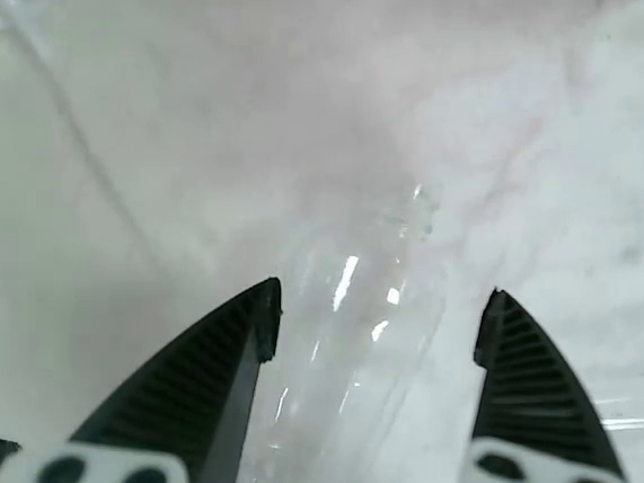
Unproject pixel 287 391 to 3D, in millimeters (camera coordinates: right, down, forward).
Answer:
(-12, 51, 172)

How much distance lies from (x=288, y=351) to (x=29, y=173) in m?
0.100

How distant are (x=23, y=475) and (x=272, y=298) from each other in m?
0.066

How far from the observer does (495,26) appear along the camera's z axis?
0.139m

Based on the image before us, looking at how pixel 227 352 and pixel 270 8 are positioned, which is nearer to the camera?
pixel 227 352

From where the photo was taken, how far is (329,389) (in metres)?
0.171

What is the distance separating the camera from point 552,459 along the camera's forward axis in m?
0.078

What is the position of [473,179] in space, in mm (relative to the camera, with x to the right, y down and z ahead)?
(44, -18, 150)

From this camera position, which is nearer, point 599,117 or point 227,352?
point 227,352

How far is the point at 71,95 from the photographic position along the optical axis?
6.03 inches

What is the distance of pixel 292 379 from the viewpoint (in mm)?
171

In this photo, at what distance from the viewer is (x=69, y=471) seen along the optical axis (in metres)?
0.073

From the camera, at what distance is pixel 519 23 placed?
5.46 inches

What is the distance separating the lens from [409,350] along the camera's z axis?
16.5 cm

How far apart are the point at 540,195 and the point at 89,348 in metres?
0.154

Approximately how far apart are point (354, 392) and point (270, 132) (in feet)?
0.292
